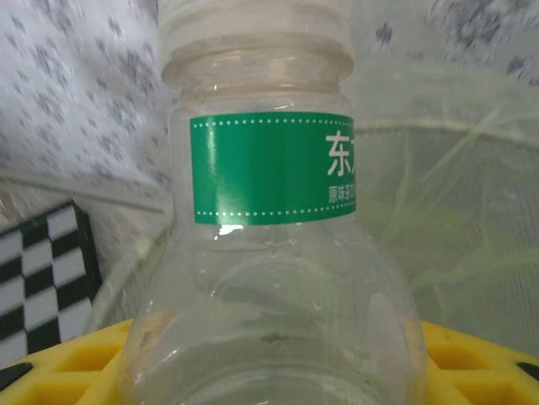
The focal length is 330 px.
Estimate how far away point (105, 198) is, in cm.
54.5
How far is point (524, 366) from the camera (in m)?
0.06
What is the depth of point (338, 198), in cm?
7.4
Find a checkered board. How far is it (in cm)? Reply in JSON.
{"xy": [49, 272], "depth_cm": 43.1}
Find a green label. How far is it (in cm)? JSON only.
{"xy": [268, 168], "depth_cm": 6.8}
